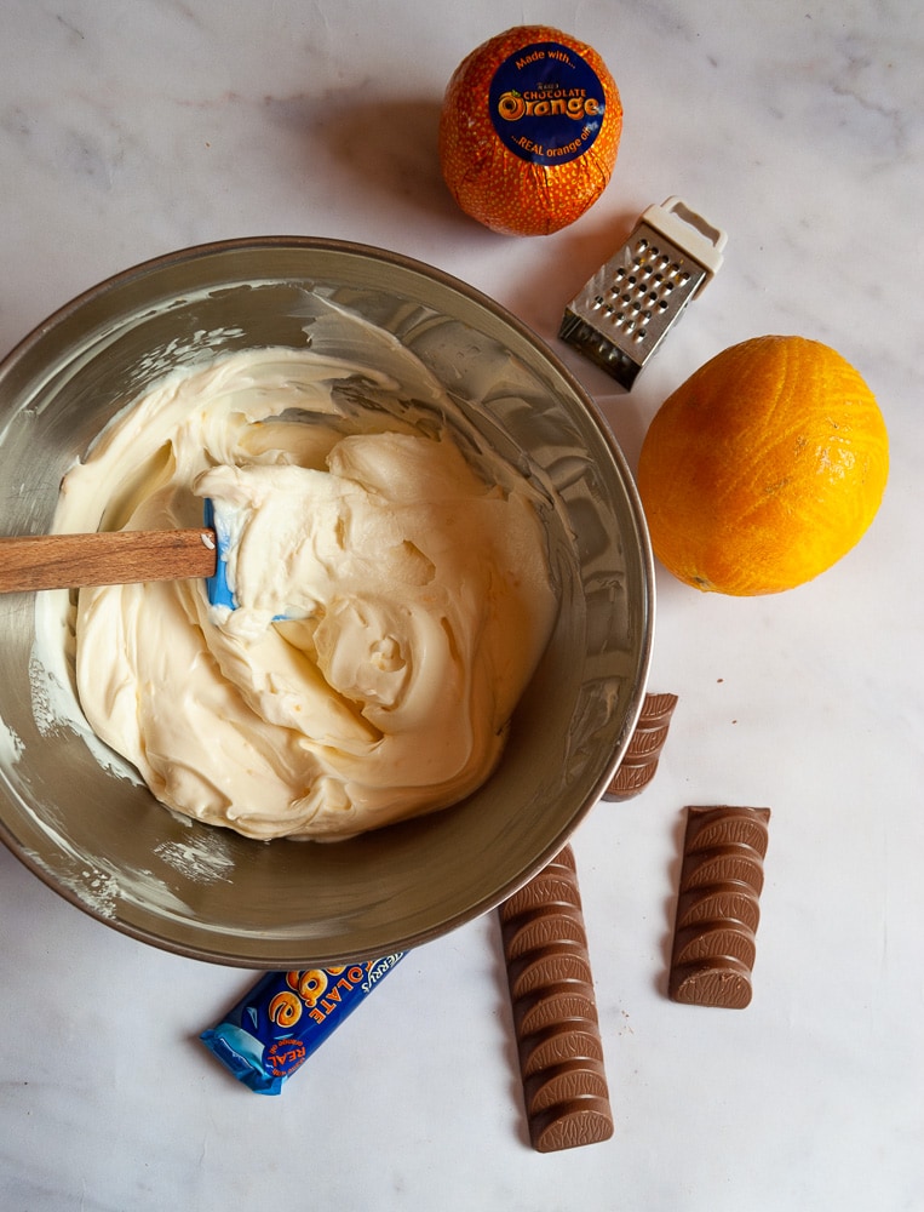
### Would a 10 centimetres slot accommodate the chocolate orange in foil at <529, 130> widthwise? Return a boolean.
true

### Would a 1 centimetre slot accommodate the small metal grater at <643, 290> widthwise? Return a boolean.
false

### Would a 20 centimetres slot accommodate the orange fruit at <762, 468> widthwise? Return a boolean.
true

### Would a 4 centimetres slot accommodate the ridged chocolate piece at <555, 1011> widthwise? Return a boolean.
true

